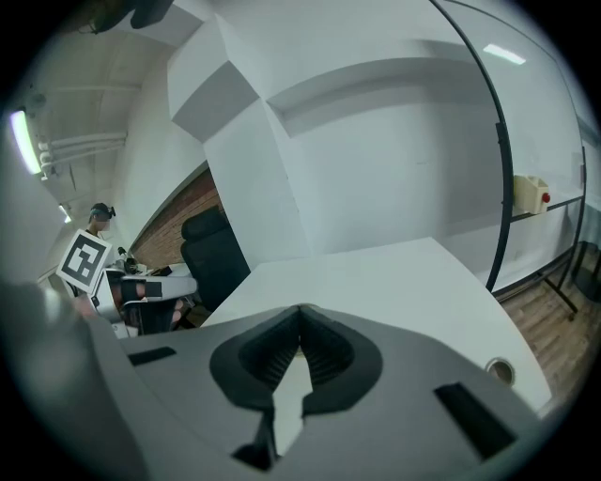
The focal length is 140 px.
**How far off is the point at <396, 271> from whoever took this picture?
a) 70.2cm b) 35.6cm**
b

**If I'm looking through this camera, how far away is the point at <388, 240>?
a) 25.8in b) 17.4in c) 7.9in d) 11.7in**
a

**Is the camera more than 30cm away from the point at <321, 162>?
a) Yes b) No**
a

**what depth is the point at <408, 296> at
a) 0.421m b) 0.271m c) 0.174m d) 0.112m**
b

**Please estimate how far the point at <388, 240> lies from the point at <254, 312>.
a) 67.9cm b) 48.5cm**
a

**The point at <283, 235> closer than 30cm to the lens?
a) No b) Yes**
a

